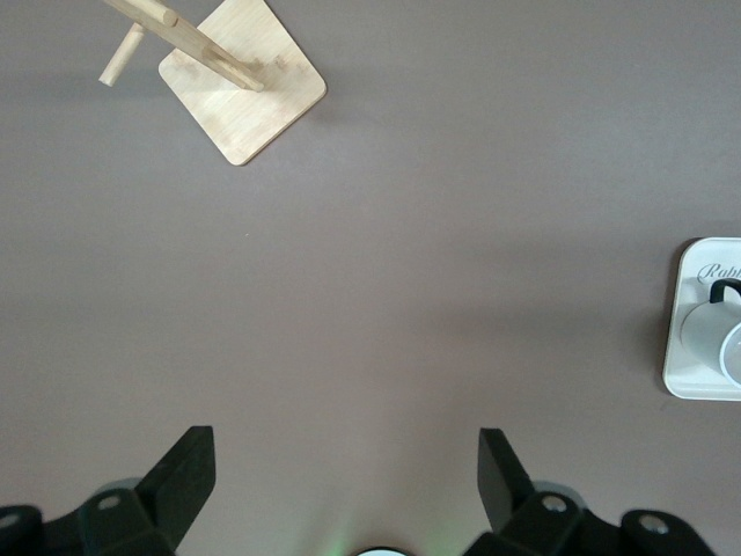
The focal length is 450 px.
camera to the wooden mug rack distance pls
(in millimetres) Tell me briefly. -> Roughly 462 mm.
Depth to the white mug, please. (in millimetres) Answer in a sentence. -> I'd say 534 mm.
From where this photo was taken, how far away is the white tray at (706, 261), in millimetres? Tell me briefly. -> Depth: 576 mm.
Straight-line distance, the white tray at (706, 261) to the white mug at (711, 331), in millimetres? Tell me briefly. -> approx 100 mm
